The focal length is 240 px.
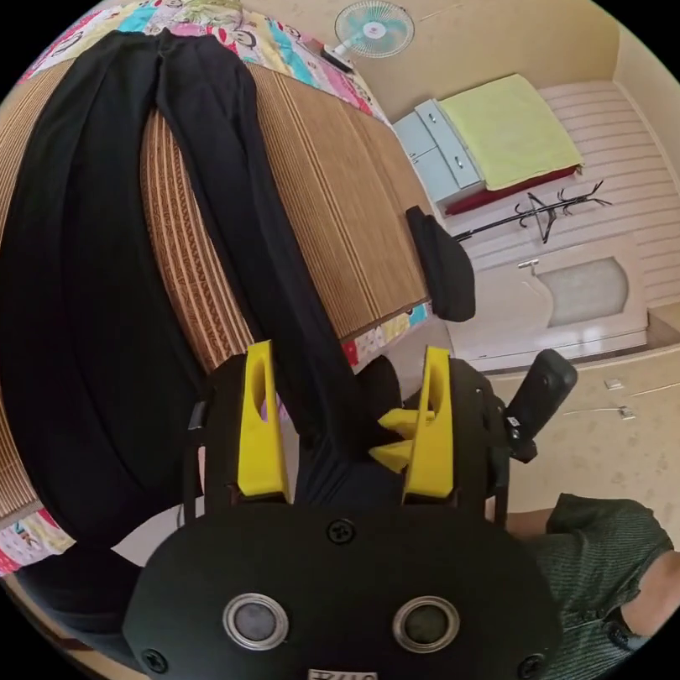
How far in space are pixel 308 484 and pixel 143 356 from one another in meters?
0.386

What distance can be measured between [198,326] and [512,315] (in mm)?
2668

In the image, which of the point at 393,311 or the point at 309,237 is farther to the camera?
the point at 393,311

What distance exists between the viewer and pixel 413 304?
665 millimetres

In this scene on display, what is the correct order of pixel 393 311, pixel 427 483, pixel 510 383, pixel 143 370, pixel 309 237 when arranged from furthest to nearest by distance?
pixel 510 383 → pixel 393 311 → pixel 309 237 → pixel 143 370 → pixel 427 483

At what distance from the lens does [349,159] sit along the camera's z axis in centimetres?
59.1

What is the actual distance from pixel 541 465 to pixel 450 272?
2.904 feet

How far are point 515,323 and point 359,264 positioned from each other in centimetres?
236.1

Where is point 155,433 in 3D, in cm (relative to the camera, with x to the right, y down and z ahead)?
(-20.8, 10.2, 20.6)

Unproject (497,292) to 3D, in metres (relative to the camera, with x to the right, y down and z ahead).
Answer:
(1.622, -0.505, 2.092)

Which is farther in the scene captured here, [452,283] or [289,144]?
[452,283]

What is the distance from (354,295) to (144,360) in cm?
39.1

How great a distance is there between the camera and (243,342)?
1.008 ft

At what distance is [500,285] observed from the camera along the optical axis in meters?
2.042

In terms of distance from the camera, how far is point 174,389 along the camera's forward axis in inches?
9.18

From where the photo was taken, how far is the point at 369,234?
577 mm

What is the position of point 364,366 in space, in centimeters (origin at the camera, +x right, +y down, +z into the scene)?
(5.2, 5.6, 50.0)

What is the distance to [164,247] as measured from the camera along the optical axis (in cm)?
25.0

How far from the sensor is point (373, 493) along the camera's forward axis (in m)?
0.412

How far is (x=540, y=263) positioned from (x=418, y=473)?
259.3 centimetres

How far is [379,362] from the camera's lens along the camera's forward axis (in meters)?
0.558

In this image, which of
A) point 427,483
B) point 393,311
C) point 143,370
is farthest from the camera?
point 393,311

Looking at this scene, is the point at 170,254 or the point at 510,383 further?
the point at 510,383
